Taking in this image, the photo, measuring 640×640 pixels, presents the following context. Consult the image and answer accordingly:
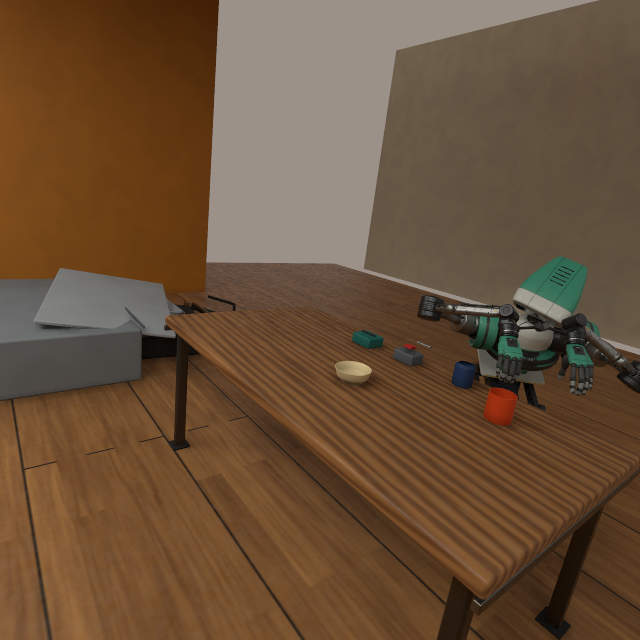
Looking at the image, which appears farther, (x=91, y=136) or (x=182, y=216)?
(x=182, y=216)

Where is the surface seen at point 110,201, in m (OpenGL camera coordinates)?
(-2.300, 1.301, -4.705)

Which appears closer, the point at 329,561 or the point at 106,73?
the point at 329,561

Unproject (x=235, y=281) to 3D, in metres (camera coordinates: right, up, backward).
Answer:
(-1.294, 0.589, -6.562)

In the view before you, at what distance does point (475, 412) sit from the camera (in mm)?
1491

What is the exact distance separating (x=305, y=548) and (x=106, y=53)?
192.45 inches

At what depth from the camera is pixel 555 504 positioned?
1049 millimetres

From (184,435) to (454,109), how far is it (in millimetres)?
7346

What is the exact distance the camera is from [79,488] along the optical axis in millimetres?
1915

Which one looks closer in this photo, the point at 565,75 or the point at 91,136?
the point at 91,136

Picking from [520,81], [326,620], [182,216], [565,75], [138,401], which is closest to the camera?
[326,620]

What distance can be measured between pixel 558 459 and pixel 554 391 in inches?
112.14

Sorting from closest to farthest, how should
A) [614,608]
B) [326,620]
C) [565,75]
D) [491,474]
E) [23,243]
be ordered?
[491,474]
[326,620]
[614,608]
[23,243]
[565,75]

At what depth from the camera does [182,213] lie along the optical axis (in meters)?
5.215

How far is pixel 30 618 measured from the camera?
4.407 ft

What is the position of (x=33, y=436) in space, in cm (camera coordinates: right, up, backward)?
(-149.6, -60.8, -223.8)

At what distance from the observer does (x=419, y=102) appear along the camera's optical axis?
314.87 inches

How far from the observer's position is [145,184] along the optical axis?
4.870 meters

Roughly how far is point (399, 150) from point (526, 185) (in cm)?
279.1

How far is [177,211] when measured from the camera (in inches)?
203.63

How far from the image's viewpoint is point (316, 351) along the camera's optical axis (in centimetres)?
189.1

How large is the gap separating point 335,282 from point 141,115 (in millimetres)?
3921

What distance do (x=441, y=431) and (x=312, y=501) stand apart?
3.110 ft
